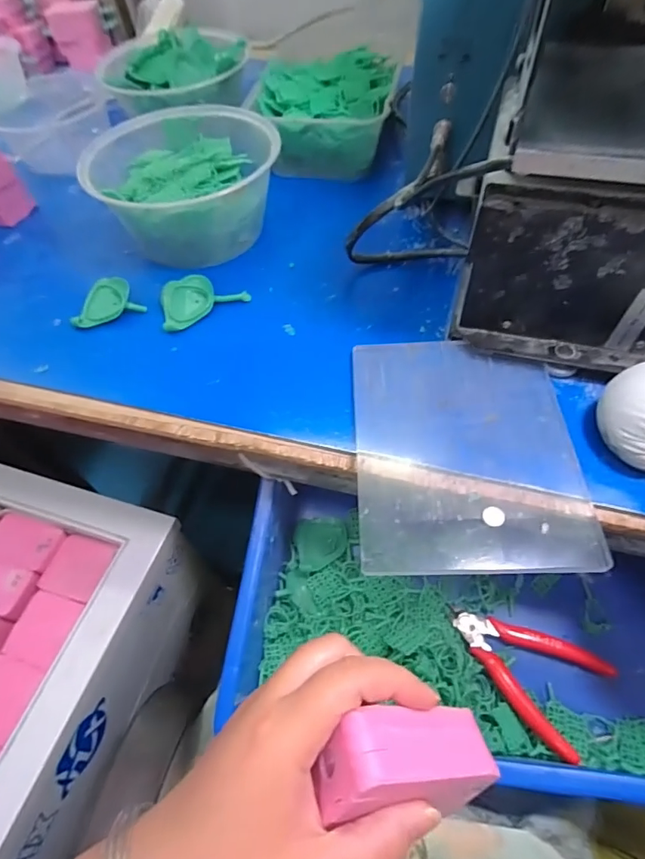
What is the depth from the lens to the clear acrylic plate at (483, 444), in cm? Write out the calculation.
Edge pixels: (359, 534), (604, 535)
Physical size across the line of sight ≈ 15.9 cm
Size in the image = √((604 - 359)² + (535 - 534)²) = 245 px
Focal length ≈ 470 px
Distance = focal length · physical size / size in the image = 470 · 15.9 / 245 = 30.5 cm
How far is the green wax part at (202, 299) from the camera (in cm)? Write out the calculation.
Edge pixels: (164, 330), (248, 293)
Physical size across the line of sight ≈ 7.7 cm
Size in the image = √((248 - 164)² + (330 - 293)²) = 92 px
Distance = focal length · physical size / size in the image = 470 · 7.7 / 92 = 39.3 cm
